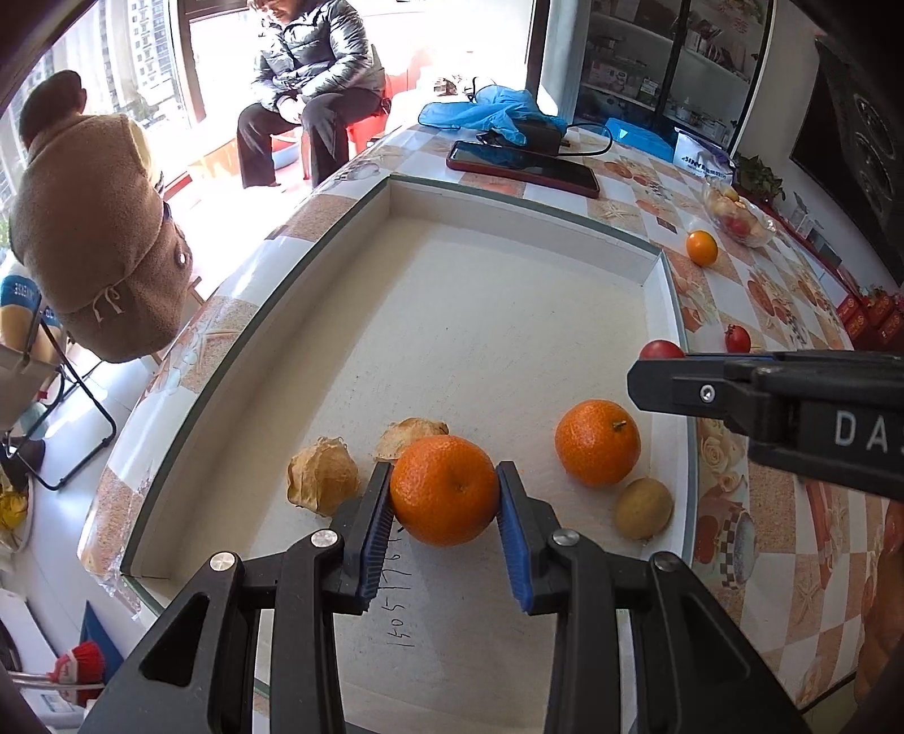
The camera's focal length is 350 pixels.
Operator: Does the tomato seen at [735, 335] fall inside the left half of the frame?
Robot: No
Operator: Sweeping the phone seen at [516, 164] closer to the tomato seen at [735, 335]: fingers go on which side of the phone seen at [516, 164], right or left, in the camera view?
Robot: Left
